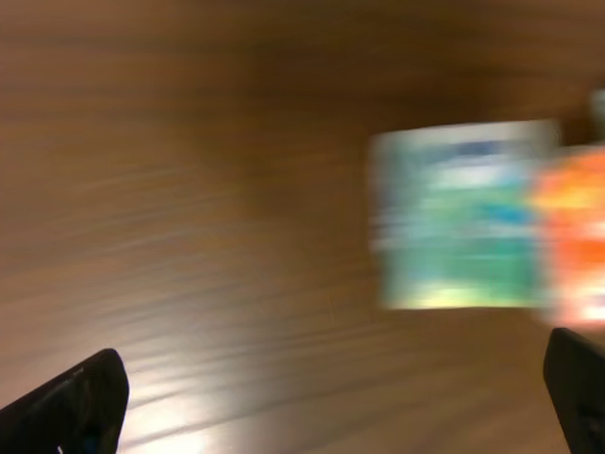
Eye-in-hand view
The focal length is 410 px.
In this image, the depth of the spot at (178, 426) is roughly 18.7 cm.
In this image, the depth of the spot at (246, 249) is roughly 17.9 cm.
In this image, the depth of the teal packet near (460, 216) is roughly 18.1 cm.
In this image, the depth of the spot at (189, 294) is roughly 17.9 cm.
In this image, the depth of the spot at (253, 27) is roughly 16.8 cm.
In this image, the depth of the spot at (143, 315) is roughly 17.9 cm.
